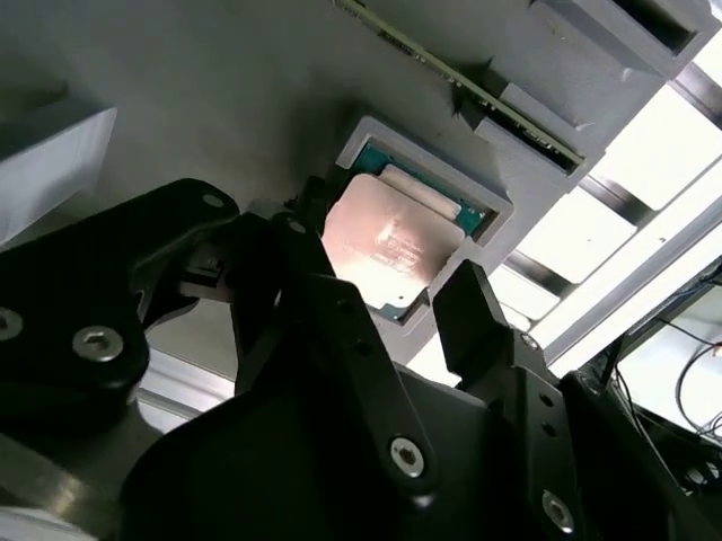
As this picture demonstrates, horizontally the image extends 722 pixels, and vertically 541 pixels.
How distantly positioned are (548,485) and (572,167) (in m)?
0.09

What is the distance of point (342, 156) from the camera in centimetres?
13.6

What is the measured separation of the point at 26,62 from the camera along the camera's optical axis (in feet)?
0.44

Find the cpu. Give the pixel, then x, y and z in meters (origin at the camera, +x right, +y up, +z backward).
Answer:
(388, 242), at (0.010, 0.008, -0.148)

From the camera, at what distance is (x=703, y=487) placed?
159.1 cm

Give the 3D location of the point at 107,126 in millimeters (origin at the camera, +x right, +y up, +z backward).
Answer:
(-80, 45, -142)

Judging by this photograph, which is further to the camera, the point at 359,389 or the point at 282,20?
the point at 282,20

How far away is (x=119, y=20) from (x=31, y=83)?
3.7 cm

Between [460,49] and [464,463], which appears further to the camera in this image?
[460,49]

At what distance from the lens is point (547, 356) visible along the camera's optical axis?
206 millimetres

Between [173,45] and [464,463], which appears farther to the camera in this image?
[173,45]

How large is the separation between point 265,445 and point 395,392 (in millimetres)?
22

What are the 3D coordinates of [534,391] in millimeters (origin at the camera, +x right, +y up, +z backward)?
(36, -25, -91)

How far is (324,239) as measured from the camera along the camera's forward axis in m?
0.15

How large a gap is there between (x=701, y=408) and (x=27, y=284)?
166.2cm

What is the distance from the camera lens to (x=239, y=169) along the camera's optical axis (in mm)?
151

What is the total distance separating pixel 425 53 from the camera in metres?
0.12

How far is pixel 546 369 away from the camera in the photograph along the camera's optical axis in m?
0.11
